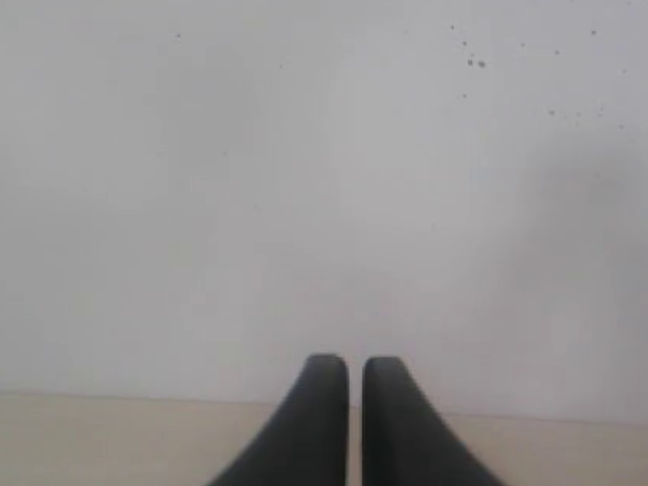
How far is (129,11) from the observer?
627mm

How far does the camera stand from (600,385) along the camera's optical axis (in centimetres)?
69.2

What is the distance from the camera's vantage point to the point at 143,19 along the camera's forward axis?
24.72 inches

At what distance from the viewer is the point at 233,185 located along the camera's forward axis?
662 millimetres

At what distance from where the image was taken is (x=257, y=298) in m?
0.694

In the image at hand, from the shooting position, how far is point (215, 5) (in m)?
0.618

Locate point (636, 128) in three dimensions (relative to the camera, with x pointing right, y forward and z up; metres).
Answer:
(0.256, 0.616, 0.094)

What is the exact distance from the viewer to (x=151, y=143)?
658 millimetres

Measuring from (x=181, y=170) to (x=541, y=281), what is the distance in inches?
12.92

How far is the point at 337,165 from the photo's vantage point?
0.649m

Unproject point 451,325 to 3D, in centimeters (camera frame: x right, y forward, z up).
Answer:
(11.5, 68.5, -7.4)

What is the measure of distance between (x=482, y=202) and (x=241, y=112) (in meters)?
0.218

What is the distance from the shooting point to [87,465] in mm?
621

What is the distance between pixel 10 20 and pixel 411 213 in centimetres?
36.6

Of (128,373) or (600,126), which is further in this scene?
(128,373)

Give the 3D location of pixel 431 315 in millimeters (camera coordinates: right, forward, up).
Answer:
(97, 685, -66)

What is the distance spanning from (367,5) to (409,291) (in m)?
0.247

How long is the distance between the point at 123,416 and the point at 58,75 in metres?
0.301

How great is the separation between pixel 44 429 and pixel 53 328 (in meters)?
0.094
